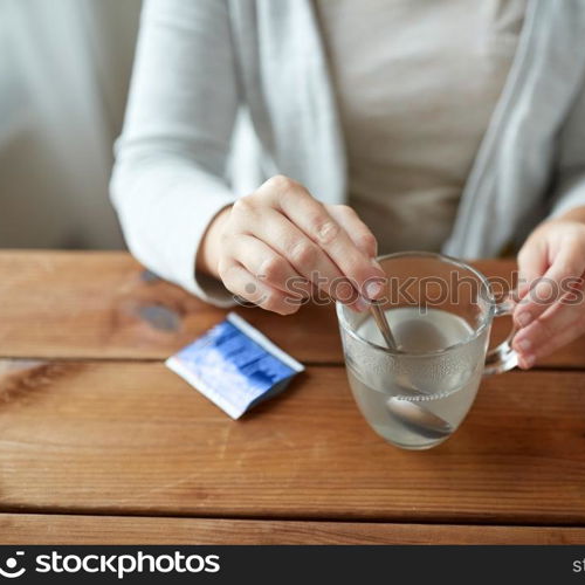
<question>I need to know: is the point at <75, 310> nearer the camera than the metal spoon at <403, 405> is?</question>
<answer>No</answer>
<question>I need to know: is the point at <392, 213> nearer the camera than the glass cup is?</question>
<answer>No</answer>
<question>How far do you reckon the blue and white packet at <235, 366> is from the metal spoon at <403, 405>? (in cm)</question>
<answer>12.2</answer>
<question>Along the viewing direction, how far away is the blue and white packet? (in cm)</question>
<answer>65.3</answer>
<question>How long would a straight line from the glass cup at <425, 348> to the point at <392, 213> be? (in cm)</question>
<answer>27.7</answer>
<question>How far away from the viewer does the point at <34, 311> sit? (in cm)</question>
<answer>70.2</answer>
<question>Estimate the real-world distance between the point at <34, 311> and the point at <580, 266>. (in cm)</question>
<answer>35.1</answer>
